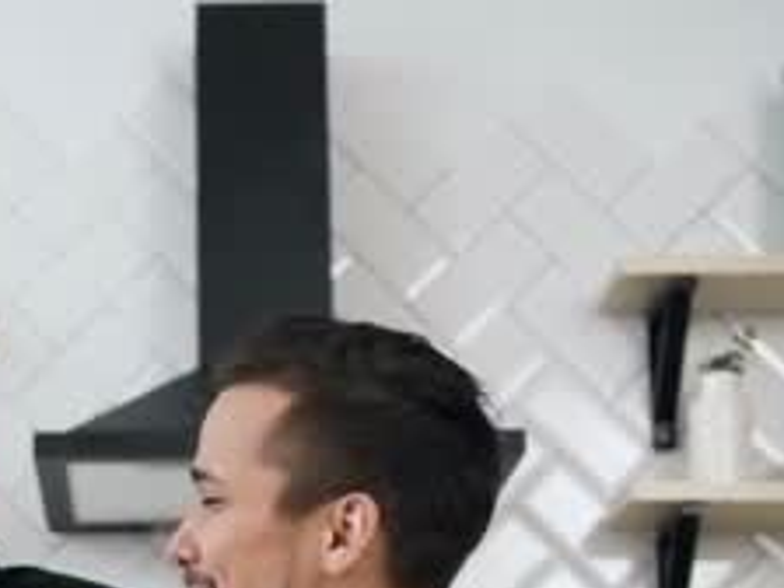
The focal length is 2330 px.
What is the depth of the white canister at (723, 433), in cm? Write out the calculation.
Endpoints: (719, 369), (719, 483)
Real size ≈ 15.6 cm
Size in the image = 483 - 369 = 114 px
Depth = focal length × real size / size in the image = 2330 × 15.6 / 114 = 318.8 cm
